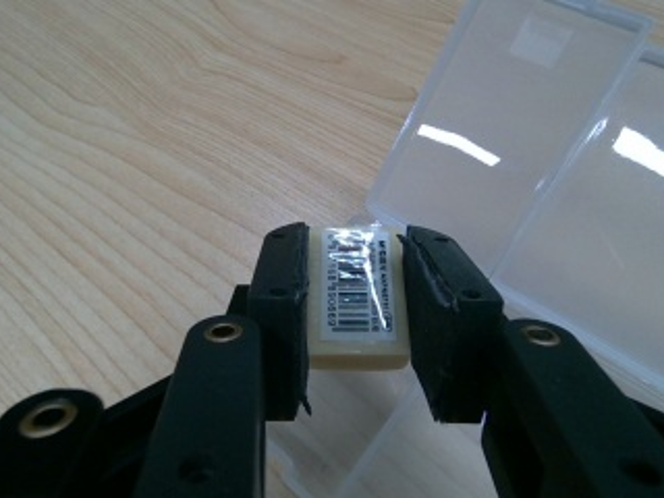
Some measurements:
[request] Guess how far the small cream-coloured rectangular block is from the lens. Answer in centimetres. Answer in JSON.
[reply] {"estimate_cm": 10}
[request] From the camera, how far is the spot at pixel [461, 135]? Answer in centimetres. Answer in JSON.
[reply] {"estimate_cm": 12}
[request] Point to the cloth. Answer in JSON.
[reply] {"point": null}
[request] Range to the spot at pixel [656, 125]? Answer in centimetres. Answer in JSON.
[reply] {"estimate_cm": 11}
